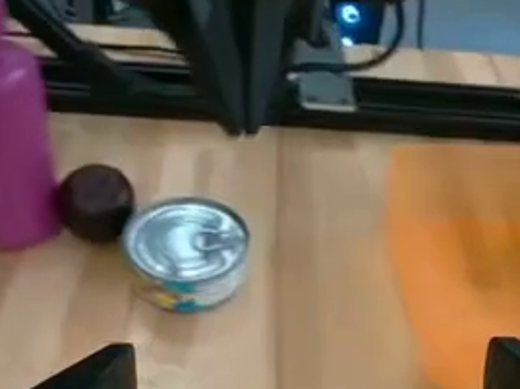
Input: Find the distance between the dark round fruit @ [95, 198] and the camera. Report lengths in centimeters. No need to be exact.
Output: 44 centimeters or so.
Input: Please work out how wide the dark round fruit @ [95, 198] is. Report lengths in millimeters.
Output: 53 millimeters
